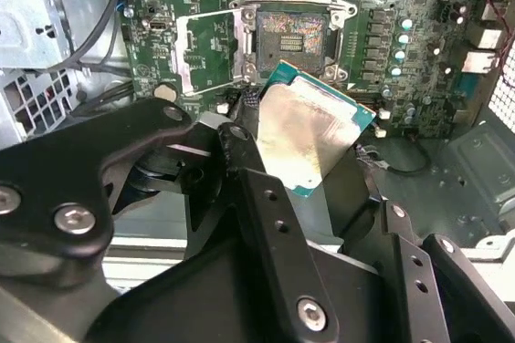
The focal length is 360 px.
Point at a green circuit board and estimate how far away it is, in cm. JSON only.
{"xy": [218, 10], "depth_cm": 29.2}
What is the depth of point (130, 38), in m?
0.303
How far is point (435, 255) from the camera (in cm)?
10.7
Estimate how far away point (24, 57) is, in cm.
23.4
